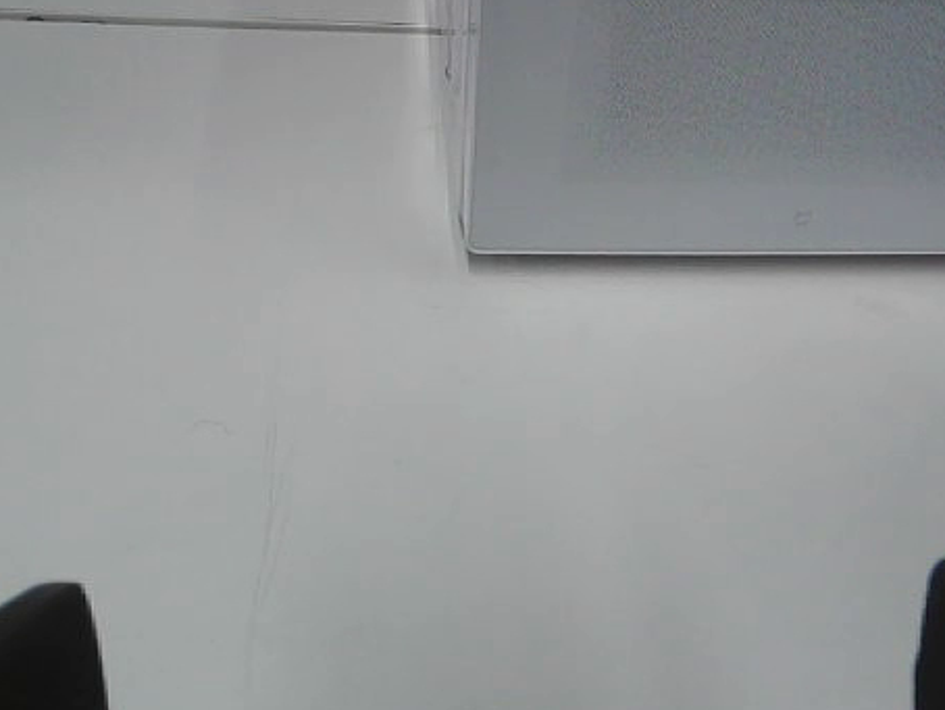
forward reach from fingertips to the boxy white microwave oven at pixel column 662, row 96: 0.388 meters
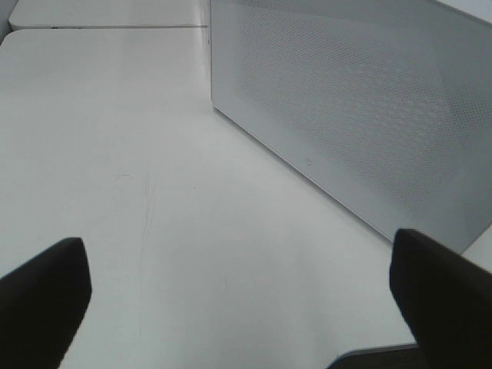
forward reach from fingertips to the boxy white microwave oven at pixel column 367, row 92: 0.225 meters
